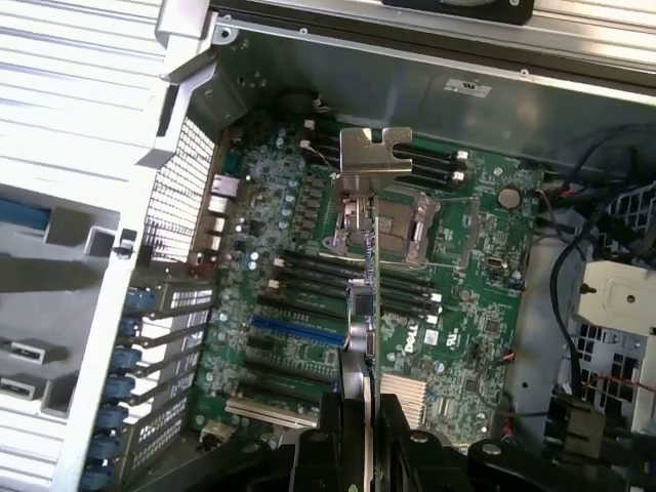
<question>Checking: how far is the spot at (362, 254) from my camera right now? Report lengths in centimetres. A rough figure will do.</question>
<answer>39</answer>
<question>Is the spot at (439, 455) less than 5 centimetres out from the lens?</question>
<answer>Nope.</answer>
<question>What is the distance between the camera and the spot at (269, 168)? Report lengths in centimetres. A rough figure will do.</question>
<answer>40</answer>
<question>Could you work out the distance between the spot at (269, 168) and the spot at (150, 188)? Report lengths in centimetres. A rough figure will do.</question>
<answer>17</answer>
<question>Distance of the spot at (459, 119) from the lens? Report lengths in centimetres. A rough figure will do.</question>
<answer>34</answer>
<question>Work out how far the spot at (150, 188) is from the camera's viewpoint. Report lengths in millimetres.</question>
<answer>249</answer>
